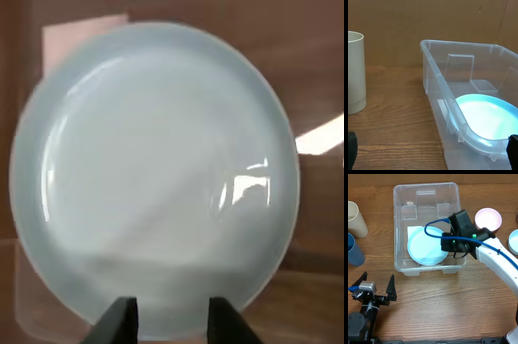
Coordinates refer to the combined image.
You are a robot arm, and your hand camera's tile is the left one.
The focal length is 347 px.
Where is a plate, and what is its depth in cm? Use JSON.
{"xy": [152, 170], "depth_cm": 21.2}
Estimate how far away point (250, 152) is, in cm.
18.7
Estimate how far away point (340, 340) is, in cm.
19.2
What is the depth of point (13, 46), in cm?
26.9
